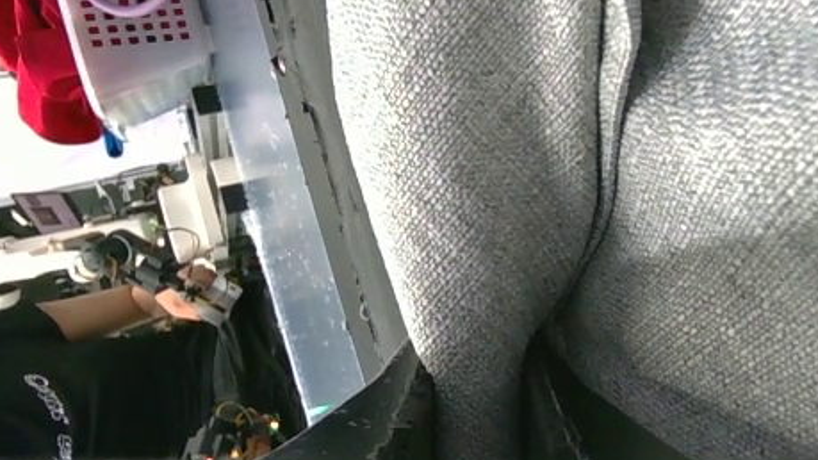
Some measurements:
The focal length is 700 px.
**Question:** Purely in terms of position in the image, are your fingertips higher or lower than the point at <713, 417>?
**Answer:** Higher.

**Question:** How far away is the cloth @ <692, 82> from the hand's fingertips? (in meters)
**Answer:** Approximately 0.076 meters.

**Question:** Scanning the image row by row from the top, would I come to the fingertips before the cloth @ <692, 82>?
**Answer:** No.

